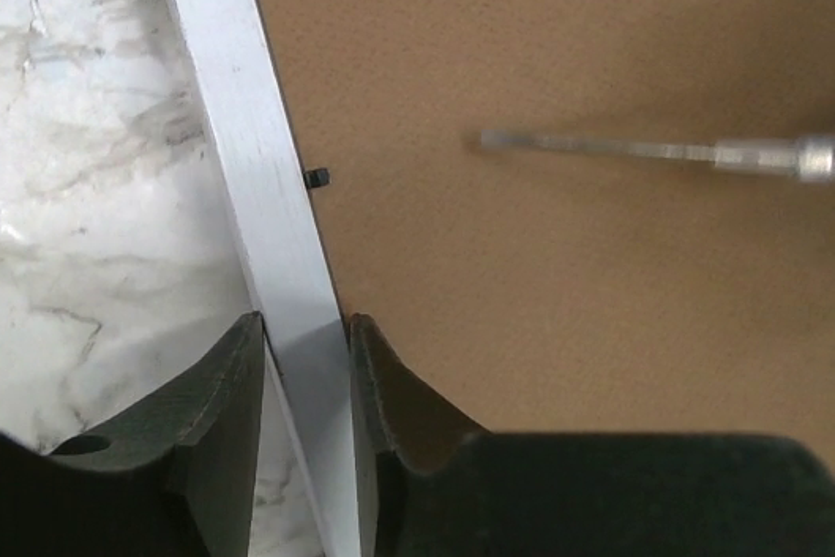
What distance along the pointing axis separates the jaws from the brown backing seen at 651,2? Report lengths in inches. Approx. 3.2 in.
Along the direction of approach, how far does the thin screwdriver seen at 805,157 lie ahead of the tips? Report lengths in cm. Still 1.6 cm.
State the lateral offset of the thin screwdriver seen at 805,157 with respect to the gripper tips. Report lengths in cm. It's 10.5 cm right.
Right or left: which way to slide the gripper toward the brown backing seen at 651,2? Looks like right.
